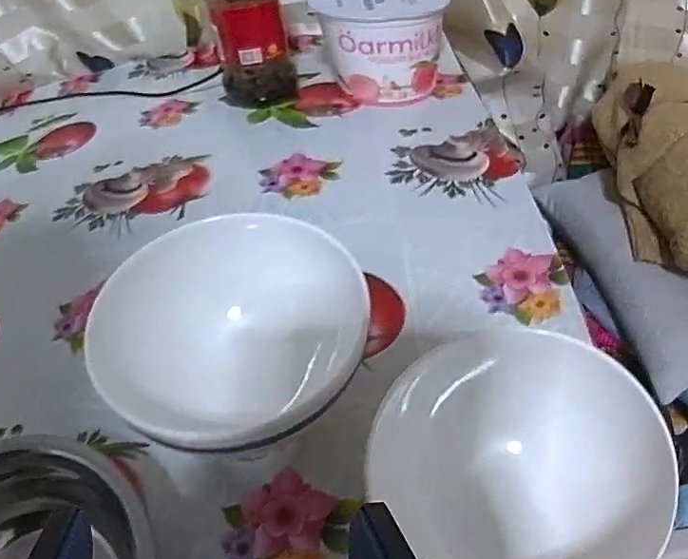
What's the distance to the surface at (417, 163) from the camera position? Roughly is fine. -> ~0.41 meters
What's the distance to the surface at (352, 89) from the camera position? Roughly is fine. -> ~0.47 meters
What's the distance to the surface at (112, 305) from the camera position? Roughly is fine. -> ~0.23 meters
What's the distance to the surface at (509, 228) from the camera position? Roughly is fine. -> ~0.35 meters
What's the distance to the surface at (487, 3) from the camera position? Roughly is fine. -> ~0.48 meters
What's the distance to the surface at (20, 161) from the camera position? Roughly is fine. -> ~0.48 meters
